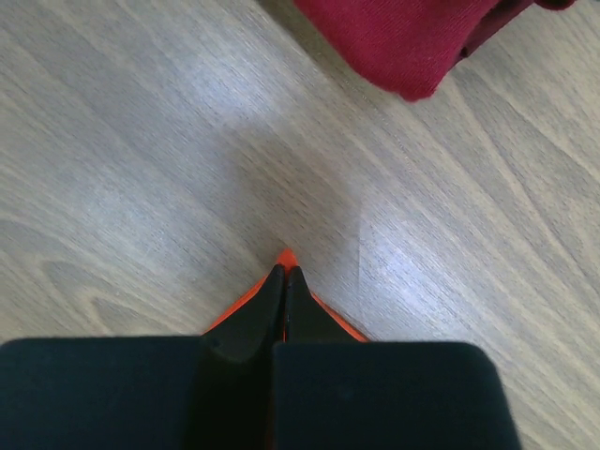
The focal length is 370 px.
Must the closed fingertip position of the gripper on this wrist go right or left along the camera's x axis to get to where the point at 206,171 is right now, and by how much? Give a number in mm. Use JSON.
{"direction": "left", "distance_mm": 31}

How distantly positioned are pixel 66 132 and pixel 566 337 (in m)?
0.233

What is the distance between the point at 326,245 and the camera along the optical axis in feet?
0.502

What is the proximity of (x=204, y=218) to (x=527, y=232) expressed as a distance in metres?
0.137

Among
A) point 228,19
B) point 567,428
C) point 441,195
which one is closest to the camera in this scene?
point 228,19

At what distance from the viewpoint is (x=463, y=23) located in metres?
0.086

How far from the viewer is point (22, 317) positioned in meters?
0.151

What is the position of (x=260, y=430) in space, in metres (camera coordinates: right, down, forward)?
(-0.008, 0.036, 0.065)

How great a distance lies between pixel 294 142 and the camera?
0.468ft

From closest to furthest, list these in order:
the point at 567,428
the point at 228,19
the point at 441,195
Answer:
the point at 228,19
the point at 441,195
the point at 567,428

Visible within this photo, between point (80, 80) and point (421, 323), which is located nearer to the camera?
point (80, 80)

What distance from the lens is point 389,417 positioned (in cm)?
2.9

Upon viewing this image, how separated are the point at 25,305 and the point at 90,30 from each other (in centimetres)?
11.1

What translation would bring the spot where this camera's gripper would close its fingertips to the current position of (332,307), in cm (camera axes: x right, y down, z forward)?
(1.9, 1.5, 1.0)

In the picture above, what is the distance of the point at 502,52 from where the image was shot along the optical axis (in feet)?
0.461

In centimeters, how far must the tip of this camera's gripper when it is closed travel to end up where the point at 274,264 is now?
0.8

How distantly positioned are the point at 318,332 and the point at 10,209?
13.4 centimetres

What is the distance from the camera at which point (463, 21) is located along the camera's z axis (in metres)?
0.086

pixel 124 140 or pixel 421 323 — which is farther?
pixel 421 323

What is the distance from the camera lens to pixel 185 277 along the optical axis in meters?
0.152

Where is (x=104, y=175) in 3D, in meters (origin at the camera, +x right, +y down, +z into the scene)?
(-0.076, -0.021, 0.141)

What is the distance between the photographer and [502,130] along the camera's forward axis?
14.7 centimetres

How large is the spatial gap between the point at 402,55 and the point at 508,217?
99mm

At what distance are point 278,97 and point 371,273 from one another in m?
0.081

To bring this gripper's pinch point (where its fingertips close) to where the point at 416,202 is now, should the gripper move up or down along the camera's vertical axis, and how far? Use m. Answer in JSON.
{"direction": "up", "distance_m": 0.030}

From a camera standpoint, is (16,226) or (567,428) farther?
(567,428)

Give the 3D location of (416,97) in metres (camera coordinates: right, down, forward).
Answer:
(0.029, -0.034, 0.094)
